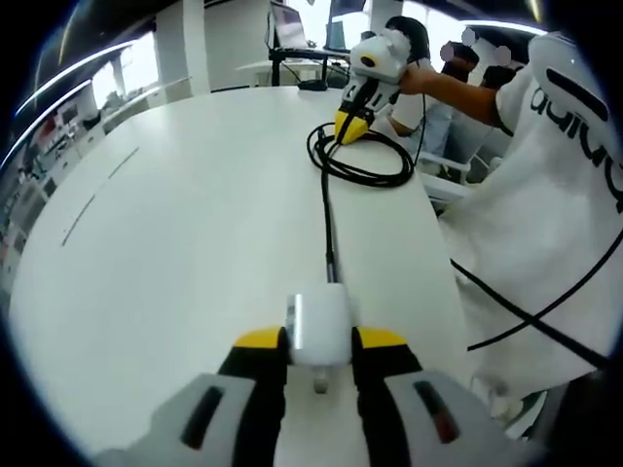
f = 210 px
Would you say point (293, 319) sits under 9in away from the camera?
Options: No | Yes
Yes
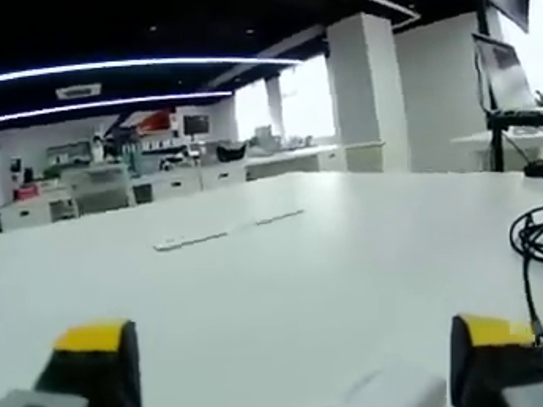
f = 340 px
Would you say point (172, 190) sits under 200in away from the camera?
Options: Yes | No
Yes
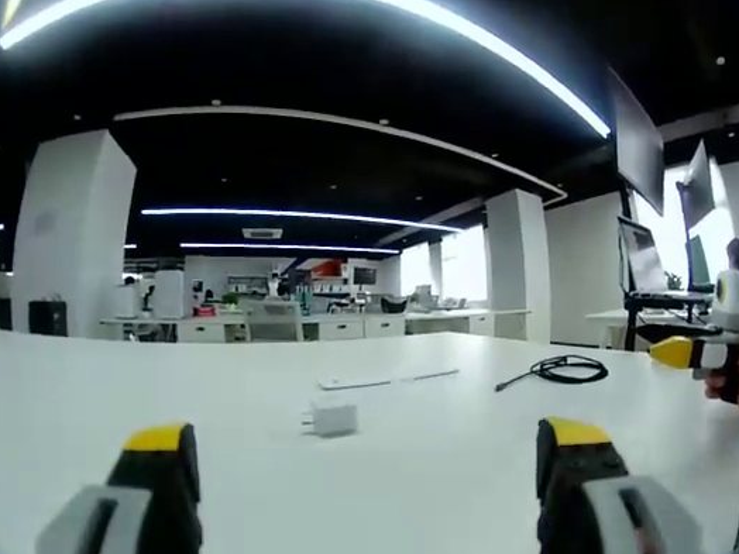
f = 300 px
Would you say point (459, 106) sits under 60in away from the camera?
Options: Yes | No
No
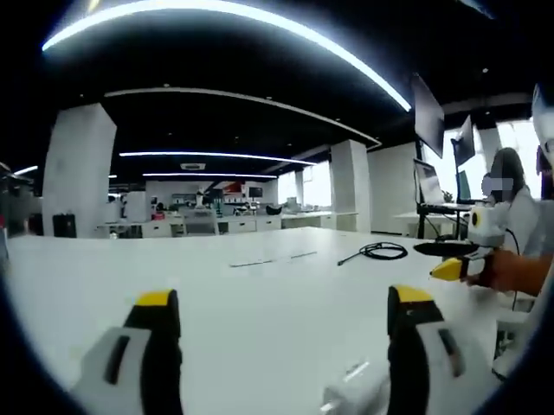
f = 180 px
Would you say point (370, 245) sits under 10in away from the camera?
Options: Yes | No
No
